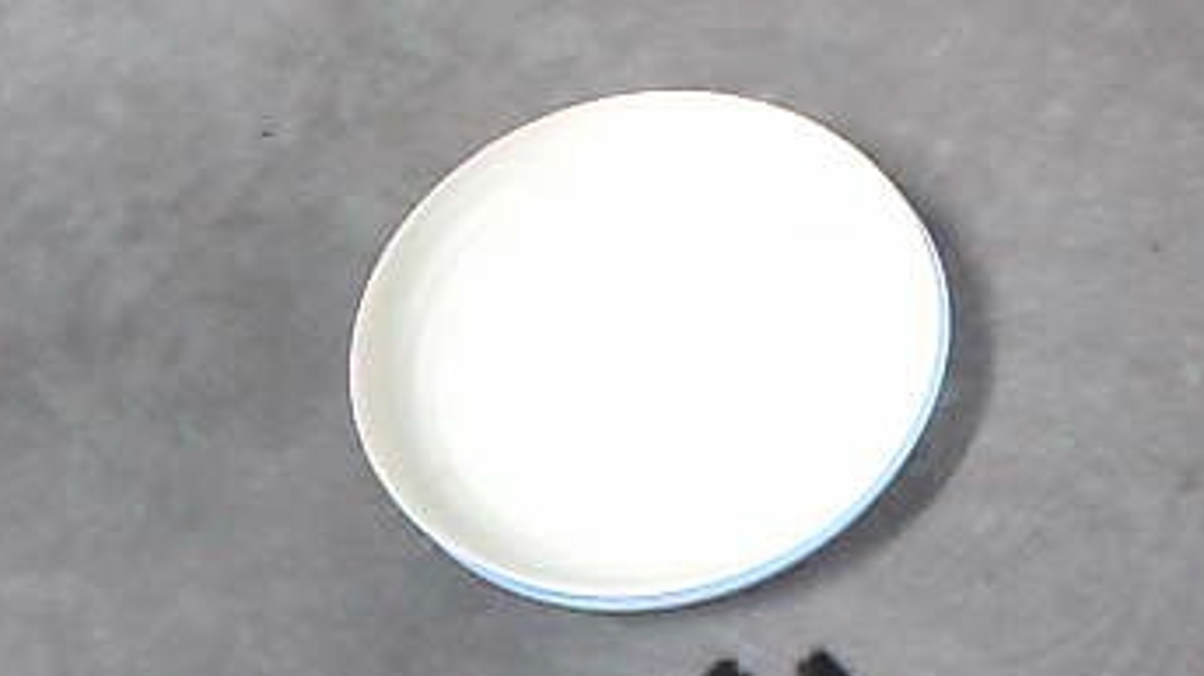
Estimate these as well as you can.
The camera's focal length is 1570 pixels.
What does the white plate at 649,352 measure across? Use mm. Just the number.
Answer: 197
